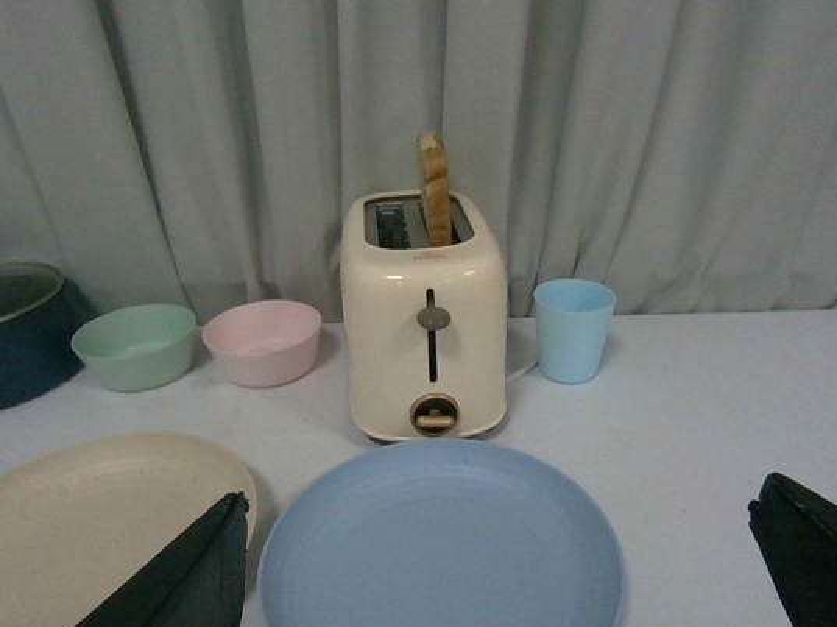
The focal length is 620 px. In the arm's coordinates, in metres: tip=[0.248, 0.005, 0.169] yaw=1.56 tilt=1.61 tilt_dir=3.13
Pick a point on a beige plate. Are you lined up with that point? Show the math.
Beige plate: at (67, 551)
Where the gripper would land if it went straight down: below the image
Error right in the image ≈ -0.266 m
Error up in the image ≈ 0.237 m
Image right, in the arm's axes = (cos(yaw), sin(yaw)) = (cos(1.56), sin(1.56)) = (0.011, 1.000)
Image up, in the arm's axes = (-sin(yaw), cos(yaw)) = (-1.000, 0.011)
Move = error right × image right + error up × image up = -0.266 × (0.011, 1.000) + 0.237 × (-1.000, 0.011) = (-0.240, -0.263) m
New position = tip + move = (0.248, 0.005) + (-0.240, -0.263) = (0.008, -0.258) m
Length of the move = √((-0.240)² + (-0.263)²) = 0.356 m
Lined up (within 0.02 m)? 0.356 ≥ 0.02, so no
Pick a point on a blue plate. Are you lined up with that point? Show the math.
Blue plate: at (440, 574)
Where the gripper would land if it went straight down: below the image
Error right in the image ≈ -0.006 m
Error up in the image ≈ 0.214 m
Image right, in the arm's axes = (cos(yaw), sin(yaw)) = (cos(1.56), sin(1.56)) = (0.011, 1.000)
Image up, in the arm's axes = (-sin(yaw), cos(yaw)) = (-1.000, 0.011)
Move = error right × image right + error up × image up = -0.006 × (0.011, 1.000) + 0.214 × (-1.000, 0.011) = (-0.214, -0.004) m
New position = tip + move = (0.248, 0.005) + (-0.214, -0.004) = (0.034, 0.001) m
Length of the move = √((-0.214)² + (-0.004)²) = 0.214 m
Lined up (within 0.02 m)? 0.214 ≥ 0.02, so no
